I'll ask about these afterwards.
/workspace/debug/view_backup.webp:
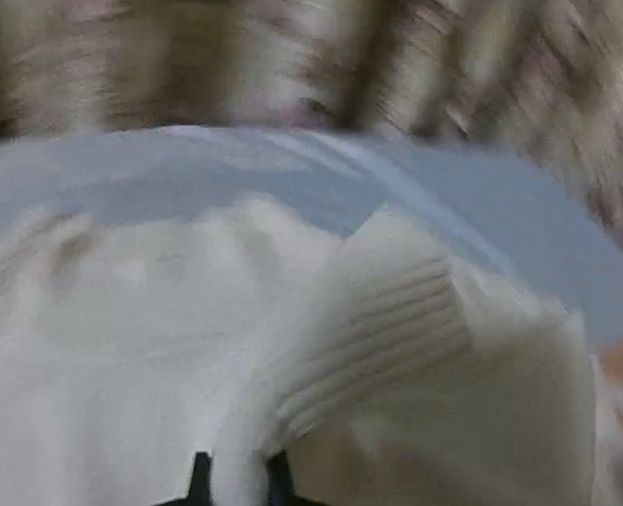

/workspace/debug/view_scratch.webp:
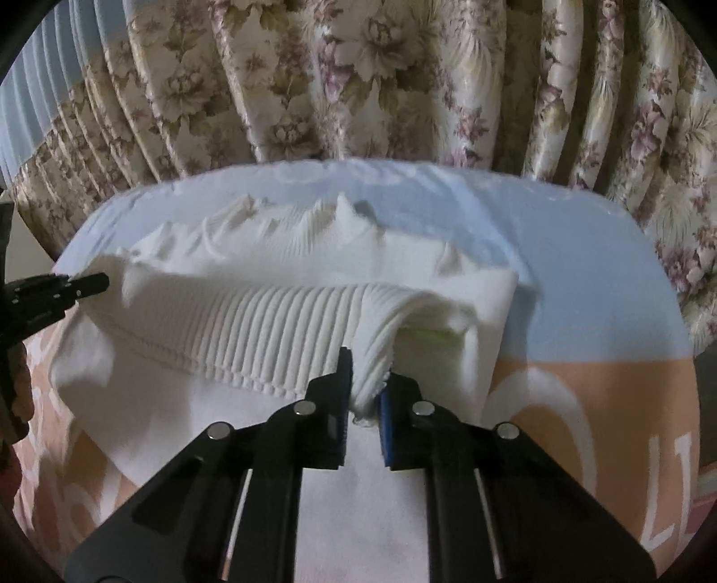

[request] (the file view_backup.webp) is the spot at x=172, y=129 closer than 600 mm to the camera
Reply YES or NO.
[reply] YES
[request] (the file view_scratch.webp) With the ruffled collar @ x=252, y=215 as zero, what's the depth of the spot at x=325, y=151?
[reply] 317 mm
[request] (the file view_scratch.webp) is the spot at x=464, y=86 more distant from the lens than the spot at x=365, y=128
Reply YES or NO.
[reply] NO
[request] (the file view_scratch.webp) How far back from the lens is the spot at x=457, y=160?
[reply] 410 mm
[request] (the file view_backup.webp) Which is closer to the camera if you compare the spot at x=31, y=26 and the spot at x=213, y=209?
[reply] the spot at x=213, y=209
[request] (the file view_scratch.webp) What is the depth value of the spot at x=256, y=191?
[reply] 310 mm
